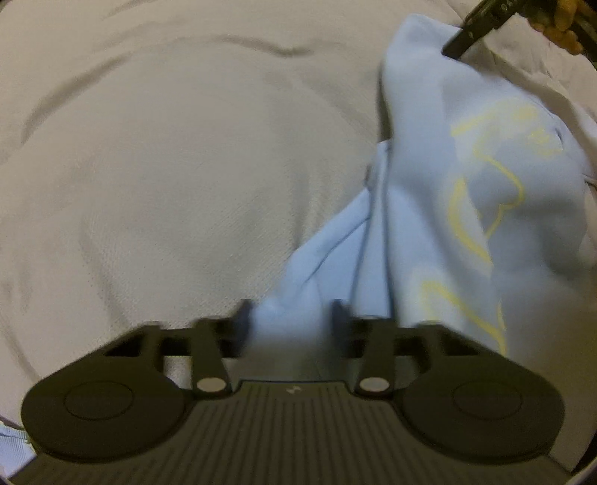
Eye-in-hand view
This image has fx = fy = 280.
**Question:** whether the surface at x=243, y=49 is farther from the viewer than the surface at x=96, y=318
**Answer:** Yes.

**Question:** I'm wondering how far the surface at x=352, y=159 is from the surface at x=249, y=181. Use a full sentence.
**Answer:** The surface at x=249, y=181 and the surface at x=352, y=159 are 62 mm apart.

**Question:** Determine whether the surface at x=407, y=28 or the surface at x=249, y=181 is closer to the camera. Use a full sentence.
**Answer:** Of the surface at x=407, y=28 and the surface at x=249, y=181, the shallower in depth is the surface at x=249, y=181.

**Question:** When you look at this picture and think about how far things are from the camera, which would you say is nearer, the surface at x=428, y=297 or the surface at x=191, y=412? Use a full sentence.
**Answer:** The nearer to the camera, of the surface at x=428, y=297 and the surface at x=191, y=412, is the surface at x=191, y=412.

**Question:** Estimate depth: the surface at x=352, y=159. Use a full sentence.
**Answer:** From the viewpoint of this photo, the surface at x=352, y=159 is 162 mm away.

